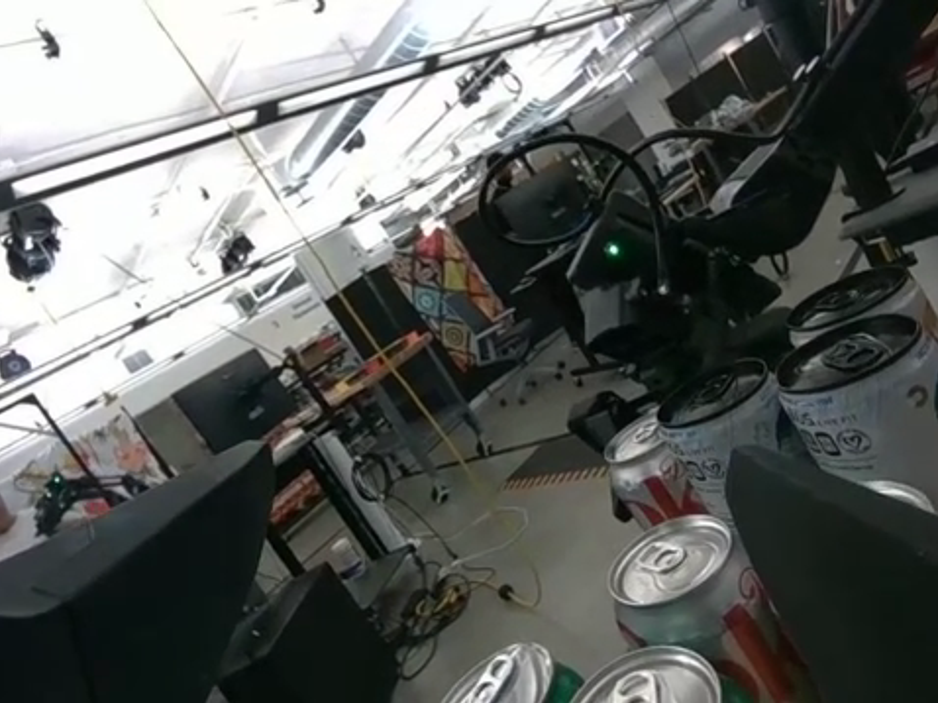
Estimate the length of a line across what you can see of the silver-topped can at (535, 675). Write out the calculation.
Physical span ≈ 4.5 cm
Opposite edges: (464, 675), (579, 675)
Apparent span = 579 - 464 = 115 px
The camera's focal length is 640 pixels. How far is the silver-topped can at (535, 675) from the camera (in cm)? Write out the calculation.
Distance = focal length * physical span / apparent span = 640 * 4.5 / 115 = 25.0 cm
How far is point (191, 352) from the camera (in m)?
4.582
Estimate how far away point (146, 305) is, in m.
4.701
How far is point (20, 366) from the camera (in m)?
4.181
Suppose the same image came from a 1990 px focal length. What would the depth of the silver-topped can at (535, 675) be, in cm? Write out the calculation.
Distance = focal length * physical span / apparent span = 1990 * 4.5 / 115 = 77.9 cm
